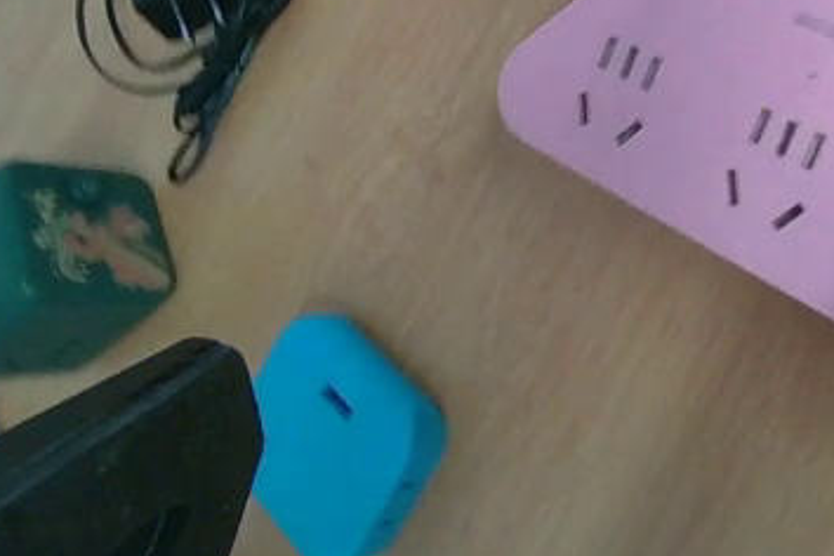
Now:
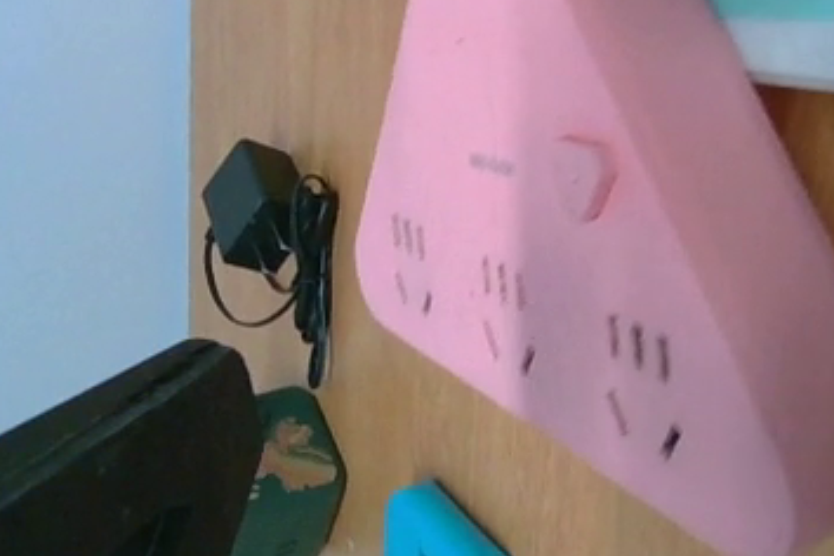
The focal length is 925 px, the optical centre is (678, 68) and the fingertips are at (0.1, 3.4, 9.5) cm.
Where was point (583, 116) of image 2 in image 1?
out of view
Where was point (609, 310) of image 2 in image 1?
out of view
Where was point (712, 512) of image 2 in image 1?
out of view
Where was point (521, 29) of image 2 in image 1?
out of view
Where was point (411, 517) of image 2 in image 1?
[317, 346]
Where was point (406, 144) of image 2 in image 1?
out of view
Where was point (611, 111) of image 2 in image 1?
out of view
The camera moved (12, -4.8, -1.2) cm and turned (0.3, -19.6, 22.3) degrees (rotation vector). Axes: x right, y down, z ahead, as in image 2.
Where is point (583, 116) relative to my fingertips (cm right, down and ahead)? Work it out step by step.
Match in image 1: out of view, so can't triangulate
Depth by eye ≈ 15.2 cm
Right of the camera = (x - centre x) · depth / focal length = (583 - 678) · 15.2 / 925 = -1.6 cm
Down from the camera = (y - centre y) · depth / focal length = (116 - 68) · 15.2 / 925 = 0.8 cm
Offset = (right, down, depth) - fingertips = (-1.6, 0.8, 15.2) - (0.1, 3.4, 9.5) = (-1.7, -2.6, 5.7) cm
Is that point where the fingertips would close? no
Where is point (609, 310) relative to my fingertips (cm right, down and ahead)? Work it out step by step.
Match in image 1: out of view, so can't triangulate
Depth by eye ≈ 15.1 cm
Right of the camera = (x - centre x) · depth / focal length = (609 - 678) · 15.1 / 925 = -1.1 cm
Down from the camera = (y - centre y) · depth / focal length = (310 - 68) · 15.1 / 925 = 4.0 cm
Offset = (right, down, depth) - fingertips = (-1.1, 4.0, 15.1) - (0.1, 3.4, 9.5) = (-1.2, 0.6, 5.6) cm
Is that point where the fingertips would close? no
